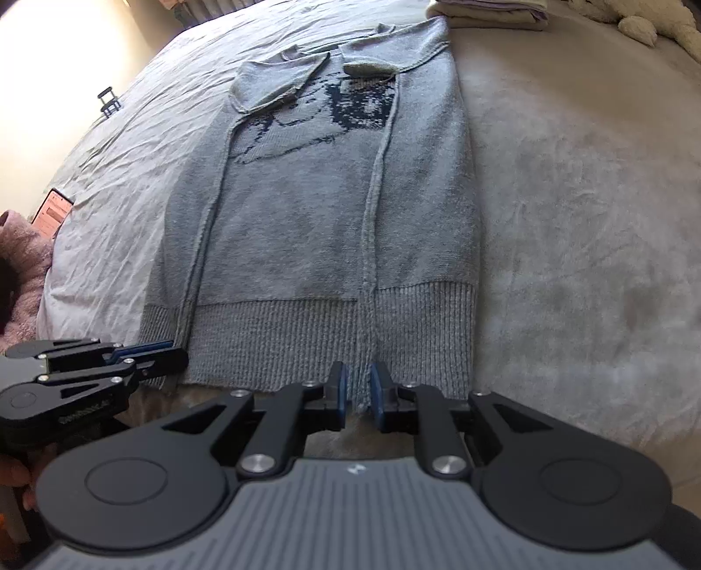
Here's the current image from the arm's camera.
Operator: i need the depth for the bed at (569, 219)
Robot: 6.8 in
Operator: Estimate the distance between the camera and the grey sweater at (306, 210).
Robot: 9.3 in
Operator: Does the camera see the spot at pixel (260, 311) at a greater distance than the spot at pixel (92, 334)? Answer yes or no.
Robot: no
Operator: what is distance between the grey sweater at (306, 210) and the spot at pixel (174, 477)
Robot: 8.3 in
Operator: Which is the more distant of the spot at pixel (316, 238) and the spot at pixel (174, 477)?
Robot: the spot at pixel (316, 238)
